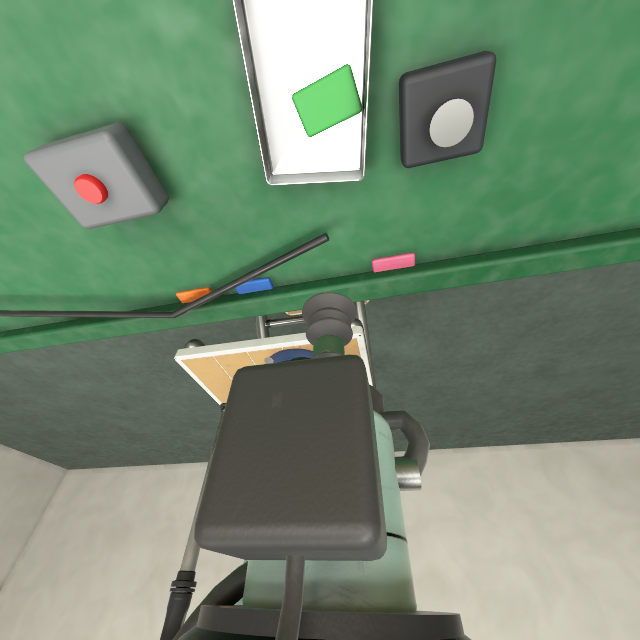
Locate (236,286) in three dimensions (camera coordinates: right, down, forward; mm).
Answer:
(-177, -71, 627)

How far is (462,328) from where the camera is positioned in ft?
6.80

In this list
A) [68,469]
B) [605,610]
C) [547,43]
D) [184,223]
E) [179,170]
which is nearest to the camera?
[547,43]

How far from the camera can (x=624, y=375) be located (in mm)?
2449

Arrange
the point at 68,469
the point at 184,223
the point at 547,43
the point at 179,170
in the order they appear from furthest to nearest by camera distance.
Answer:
the point at 68,469
the point at 184,223
the point at 179,170
the point at 547,43

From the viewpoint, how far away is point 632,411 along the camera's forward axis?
9.506 feet

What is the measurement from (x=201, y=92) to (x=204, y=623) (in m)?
0.56

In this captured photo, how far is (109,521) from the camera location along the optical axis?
4033mm

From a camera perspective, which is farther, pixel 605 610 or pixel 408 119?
pixel 605 610

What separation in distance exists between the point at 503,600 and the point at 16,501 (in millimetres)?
5966

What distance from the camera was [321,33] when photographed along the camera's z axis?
382 mm

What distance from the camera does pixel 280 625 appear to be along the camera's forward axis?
45mm

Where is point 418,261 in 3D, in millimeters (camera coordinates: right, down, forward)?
(212, -126, 639)

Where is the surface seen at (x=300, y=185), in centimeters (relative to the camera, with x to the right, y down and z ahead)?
(-3.5, -23.9, 52.6)

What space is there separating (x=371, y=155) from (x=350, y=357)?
512 millimetres

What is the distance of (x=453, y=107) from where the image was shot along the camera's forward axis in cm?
38.7

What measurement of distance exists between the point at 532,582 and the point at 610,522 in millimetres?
1009

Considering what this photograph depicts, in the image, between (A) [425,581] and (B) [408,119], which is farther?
(A) [425,581]

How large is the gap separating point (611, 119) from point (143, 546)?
5272 millimetres

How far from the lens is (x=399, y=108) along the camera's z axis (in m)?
0.43

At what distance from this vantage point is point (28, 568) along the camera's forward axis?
3.86 meters

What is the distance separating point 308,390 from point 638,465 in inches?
192.70

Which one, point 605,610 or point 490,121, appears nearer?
point 490,121
